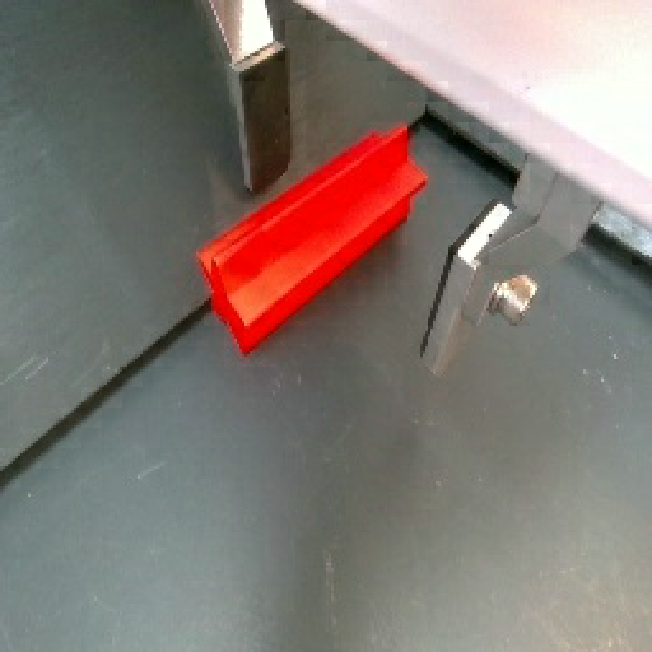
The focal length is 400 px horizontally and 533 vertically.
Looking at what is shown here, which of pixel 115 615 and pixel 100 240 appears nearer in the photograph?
pixel 115 615

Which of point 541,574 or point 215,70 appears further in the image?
point 215,70

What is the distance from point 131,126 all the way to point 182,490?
0.099 m

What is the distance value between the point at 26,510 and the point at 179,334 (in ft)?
0.221

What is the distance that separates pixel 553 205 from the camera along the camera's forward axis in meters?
0.087

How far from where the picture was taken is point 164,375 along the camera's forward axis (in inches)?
6.10

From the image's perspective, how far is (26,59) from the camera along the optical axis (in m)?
0.126

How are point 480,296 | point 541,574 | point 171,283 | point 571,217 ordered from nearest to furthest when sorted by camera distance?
point 571,217
point 480,296
point 541,574
point 171,283

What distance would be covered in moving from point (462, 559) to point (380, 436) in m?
0.040

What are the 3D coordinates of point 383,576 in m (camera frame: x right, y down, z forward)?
(0.021, 0.059, 0.126)

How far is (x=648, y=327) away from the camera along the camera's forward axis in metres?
0.177

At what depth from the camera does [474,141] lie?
0.218m

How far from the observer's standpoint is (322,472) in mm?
141

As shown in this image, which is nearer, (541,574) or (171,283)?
(541,574)

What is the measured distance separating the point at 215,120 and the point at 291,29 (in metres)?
0.049

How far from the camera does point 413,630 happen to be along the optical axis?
11.9 centimetres

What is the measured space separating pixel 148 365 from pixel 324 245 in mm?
78

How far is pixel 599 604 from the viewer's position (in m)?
0.125

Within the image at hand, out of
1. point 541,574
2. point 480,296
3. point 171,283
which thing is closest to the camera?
point 480,296

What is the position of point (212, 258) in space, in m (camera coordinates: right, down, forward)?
(-0.041, -0.020, 0.154)

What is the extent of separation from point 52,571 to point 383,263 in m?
0.152

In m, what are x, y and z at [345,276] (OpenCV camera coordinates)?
(0.012, -0.018, 0.182)

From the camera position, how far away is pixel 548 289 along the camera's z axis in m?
0.184
